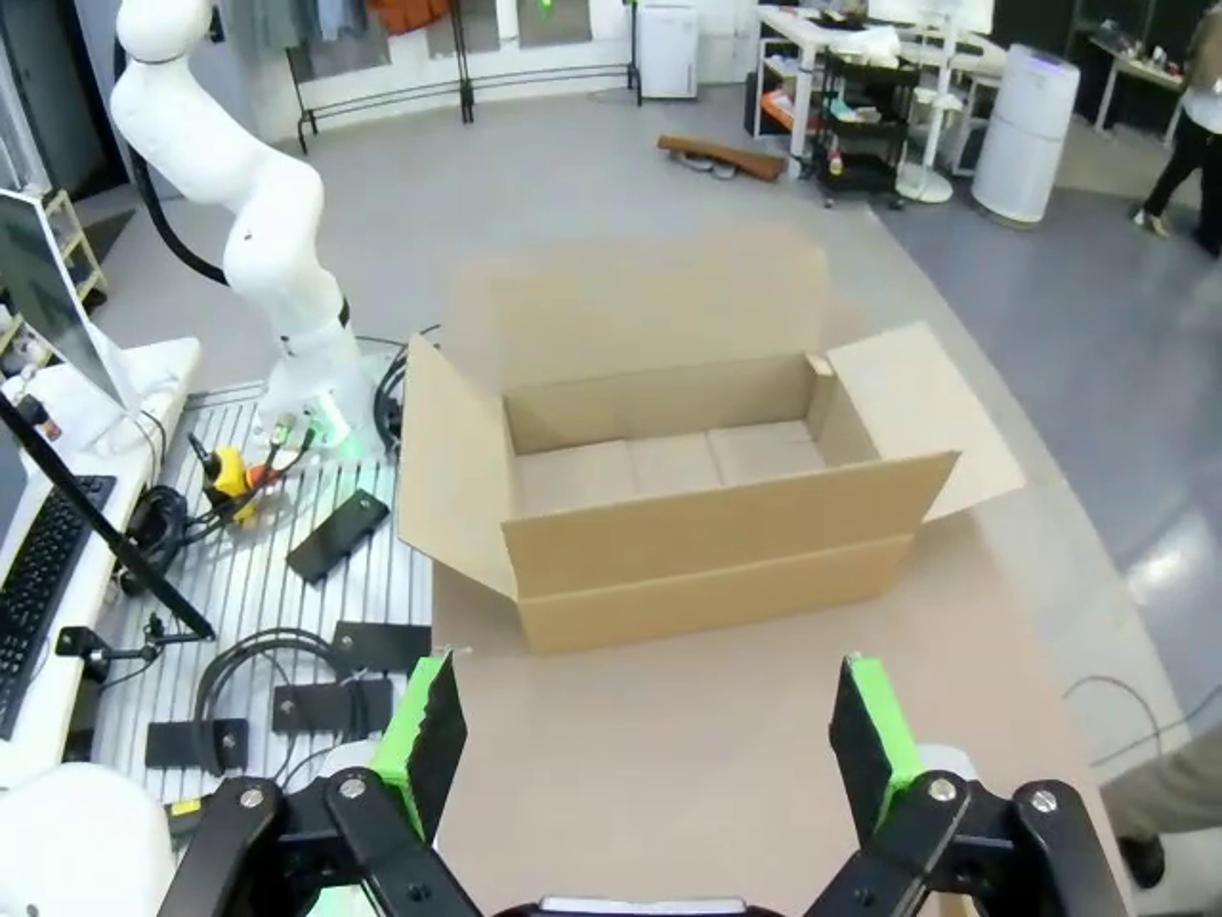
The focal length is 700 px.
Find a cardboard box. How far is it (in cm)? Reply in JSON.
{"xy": [673, 467], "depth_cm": 76.0}
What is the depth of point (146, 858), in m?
0.296
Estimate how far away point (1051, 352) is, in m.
2.216
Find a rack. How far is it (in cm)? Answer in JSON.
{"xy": [863, 109], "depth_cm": 262.8}
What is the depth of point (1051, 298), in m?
2.450
